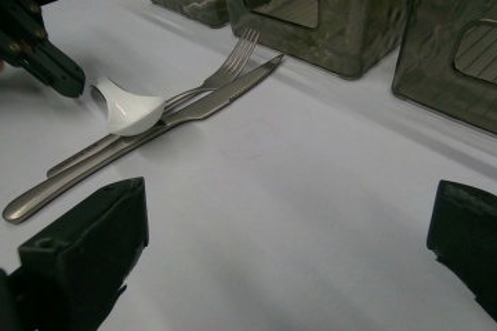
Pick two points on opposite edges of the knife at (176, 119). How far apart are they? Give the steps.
Real size ≈ 22.6 cm
Edge pixels: (3, 217), (281, 61)
Size in pixels = √((281 - 3)² + (217 - 61)²) = 319 px
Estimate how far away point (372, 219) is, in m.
0.15
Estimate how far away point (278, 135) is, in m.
0.20
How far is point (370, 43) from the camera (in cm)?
21.8
